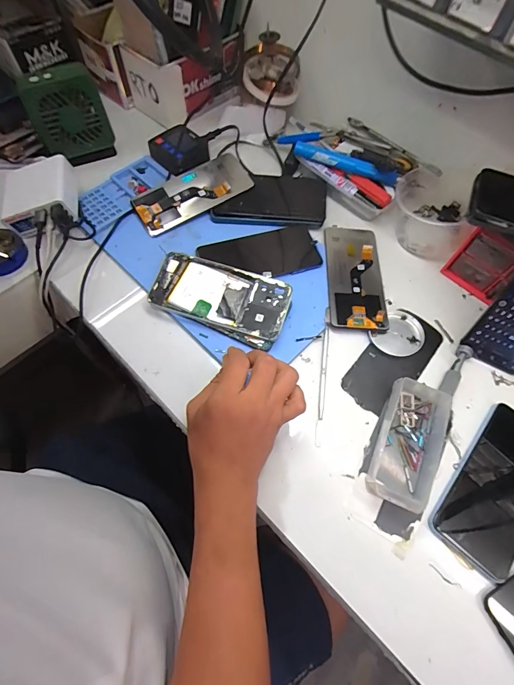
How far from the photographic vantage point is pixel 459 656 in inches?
11.70

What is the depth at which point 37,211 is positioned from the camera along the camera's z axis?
429mm

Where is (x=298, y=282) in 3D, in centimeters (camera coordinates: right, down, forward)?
(5.3, -7.6, 43.8)

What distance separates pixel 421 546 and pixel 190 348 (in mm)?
310

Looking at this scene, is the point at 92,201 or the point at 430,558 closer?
the point at 430,558

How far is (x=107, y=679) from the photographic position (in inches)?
9.65

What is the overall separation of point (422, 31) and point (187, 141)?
0.313 m

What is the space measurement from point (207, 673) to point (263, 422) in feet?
0.625

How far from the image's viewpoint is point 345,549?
325 mm

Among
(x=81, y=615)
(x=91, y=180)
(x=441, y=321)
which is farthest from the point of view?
(x=91, y=180)

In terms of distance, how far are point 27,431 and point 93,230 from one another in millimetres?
319

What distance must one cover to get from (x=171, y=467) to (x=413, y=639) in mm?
379

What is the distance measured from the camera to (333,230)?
1.579 feet

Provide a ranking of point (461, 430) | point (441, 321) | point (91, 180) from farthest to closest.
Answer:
point (91, 180) → point (441, 321) → point (461, 430)

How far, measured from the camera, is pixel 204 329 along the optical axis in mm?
403

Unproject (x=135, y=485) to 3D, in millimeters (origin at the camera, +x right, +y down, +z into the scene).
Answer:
(-184, 217, 520)

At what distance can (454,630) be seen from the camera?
304 millimetres

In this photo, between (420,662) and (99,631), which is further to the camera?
(420,662)

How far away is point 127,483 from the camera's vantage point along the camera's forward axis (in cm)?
51.8

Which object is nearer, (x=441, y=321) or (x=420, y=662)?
(x=420, y=662)

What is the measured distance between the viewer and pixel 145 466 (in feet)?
1.785

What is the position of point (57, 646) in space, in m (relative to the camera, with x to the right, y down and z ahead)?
(-0.137, 0.209, 0.236)

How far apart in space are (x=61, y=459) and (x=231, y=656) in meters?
0.369
